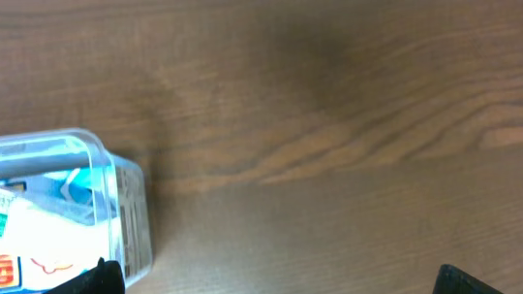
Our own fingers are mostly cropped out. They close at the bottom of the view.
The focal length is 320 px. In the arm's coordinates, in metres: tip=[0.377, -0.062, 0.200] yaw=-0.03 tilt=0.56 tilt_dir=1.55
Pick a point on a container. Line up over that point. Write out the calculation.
Container: pixel (53, 168)
Spot straight below the gripper: (280, 237)
Offset right in the image ≈ -0.202 m
Offset up in the image ≈ 0.062 m
Image right, in the arm's axes = (cos(yaw), sin(yaw)) = (cos(-0.03), sin(-0.03)) = (1.000, -0.030)
Image up, in the arm's axes = (-sin(yaw), cos(yaw)) = (0.030, 1.000)
Move = offset right × image right + offset up × image up = -0.202 × (1.000, -0.030) + 0.062 × (0.030, 1.000) = (-0.200, 0.068) m
Target = tip + move = (0.377, -0.062) + (-0.200, 0.068) = (0.177, 0.006) m
Length of the move = √((-0.200)² + 0.068²) = 0.211 m
Lined up already (within 0.02 m)? 0.211 ≥ 0.02, so no
